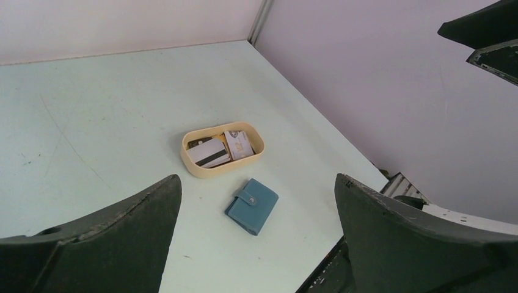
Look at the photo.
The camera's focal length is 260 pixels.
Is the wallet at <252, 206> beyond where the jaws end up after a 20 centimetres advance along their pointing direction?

nope

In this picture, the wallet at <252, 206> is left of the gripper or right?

To reach the wallet at <252, 206>, the hand has to go left.

